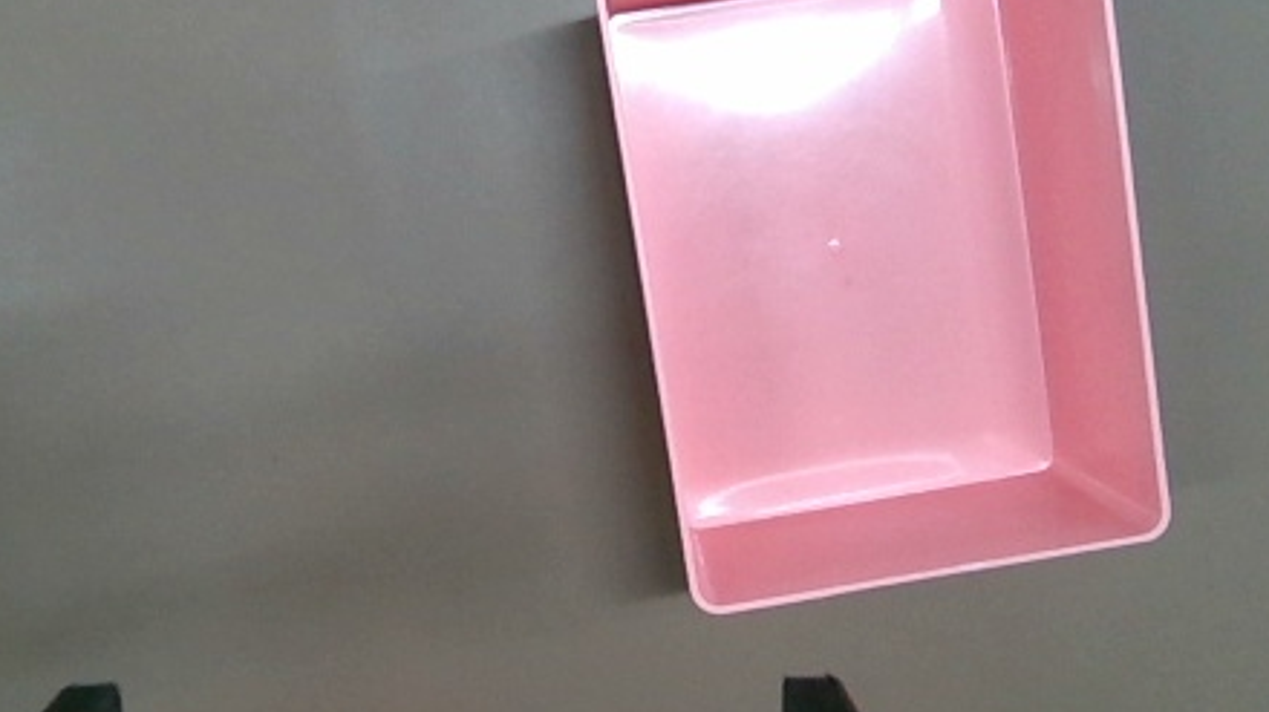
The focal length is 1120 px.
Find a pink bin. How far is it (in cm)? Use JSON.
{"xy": [927, 546], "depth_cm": 58.4}
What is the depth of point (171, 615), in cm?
65.4
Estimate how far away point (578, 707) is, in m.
0.663
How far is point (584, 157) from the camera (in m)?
0.625
